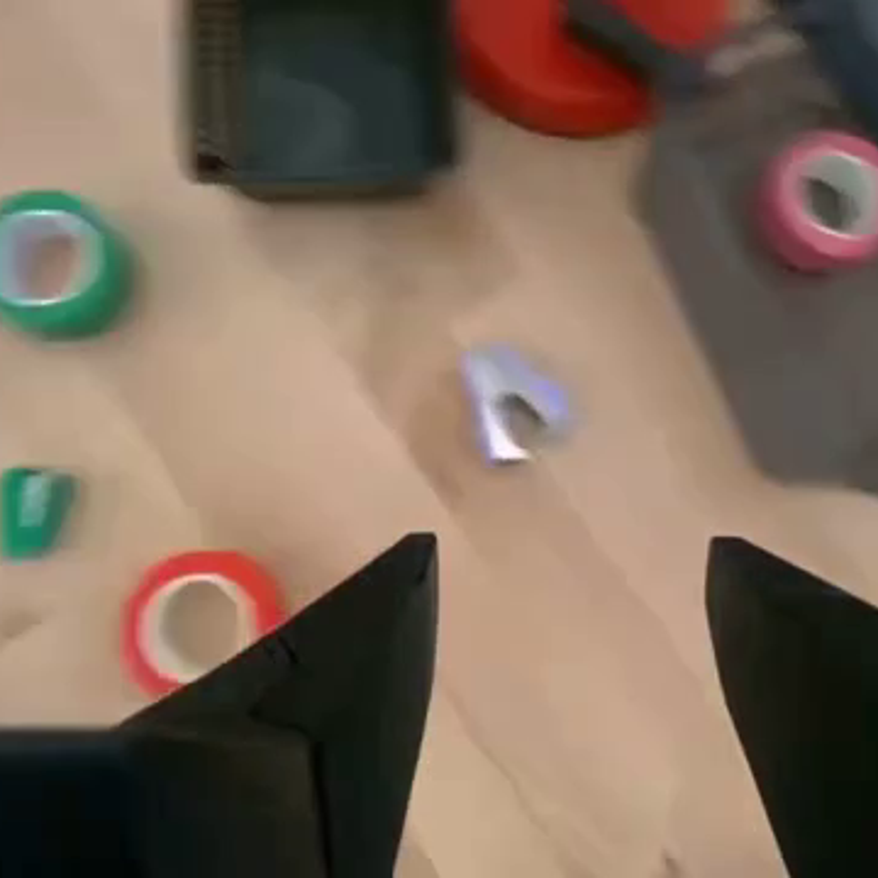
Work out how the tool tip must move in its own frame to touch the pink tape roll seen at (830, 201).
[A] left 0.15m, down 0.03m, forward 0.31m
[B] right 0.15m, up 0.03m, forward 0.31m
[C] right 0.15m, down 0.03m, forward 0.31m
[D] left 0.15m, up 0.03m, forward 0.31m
B
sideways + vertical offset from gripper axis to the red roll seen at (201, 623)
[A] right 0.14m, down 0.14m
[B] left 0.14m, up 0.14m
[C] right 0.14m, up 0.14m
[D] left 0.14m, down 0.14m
D
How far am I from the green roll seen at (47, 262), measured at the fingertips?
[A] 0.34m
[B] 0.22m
A
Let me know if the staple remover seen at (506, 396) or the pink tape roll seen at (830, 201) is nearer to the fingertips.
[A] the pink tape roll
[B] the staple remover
B
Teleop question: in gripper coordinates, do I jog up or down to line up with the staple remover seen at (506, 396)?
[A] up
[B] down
B
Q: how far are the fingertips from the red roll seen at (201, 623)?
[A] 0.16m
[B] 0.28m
B
